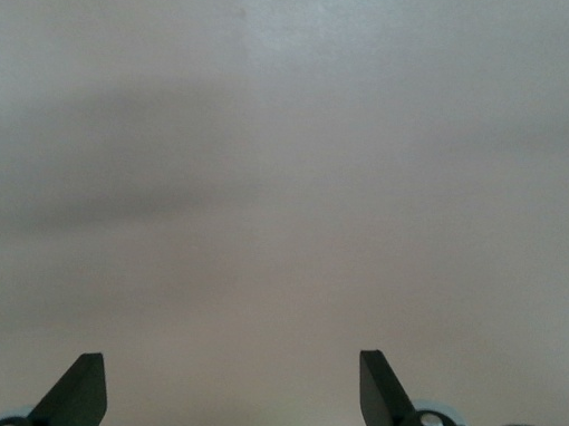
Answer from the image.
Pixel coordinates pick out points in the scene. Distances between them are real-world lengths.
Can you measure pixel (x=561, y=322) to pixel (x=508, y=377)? The distance is about 11.9 centimetres.
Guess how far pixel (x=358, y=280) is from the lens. Roughly 61.1 centimetres.
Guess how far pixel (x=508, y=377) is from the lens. Looks like 70.9 centimetres.
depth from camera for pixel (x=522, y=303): I'd say 66.1 centimetres.
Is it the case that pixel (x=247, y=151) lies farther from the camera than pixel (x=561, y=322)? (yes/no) no
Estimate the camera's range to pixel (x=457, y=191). About 58.2 centimetres from the camera.
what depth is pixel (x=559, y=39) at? The camera is 52.9 centimetres from pixel (x=559, y=39).
